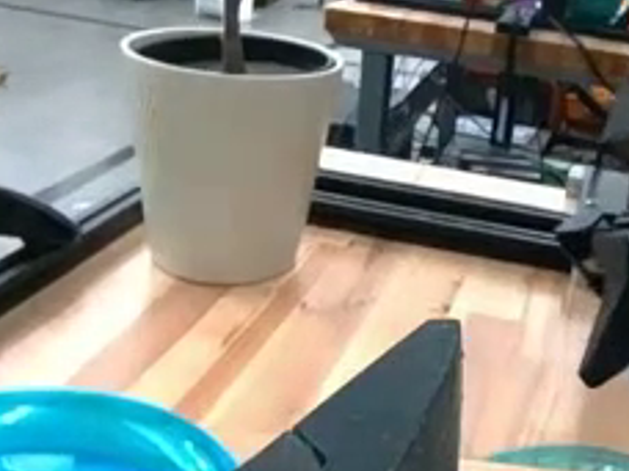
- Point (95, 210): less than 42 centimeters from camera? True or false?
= false
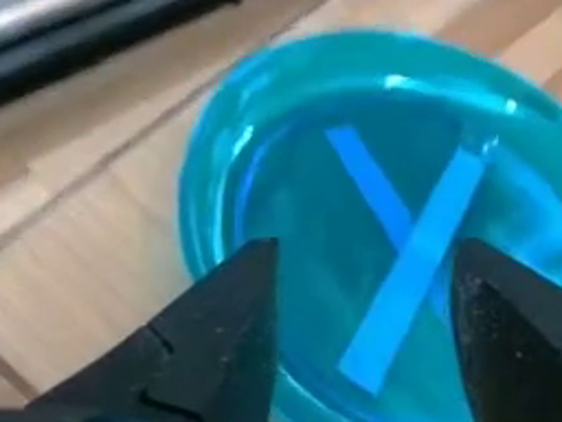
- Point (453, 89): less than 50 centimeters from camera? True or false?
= true
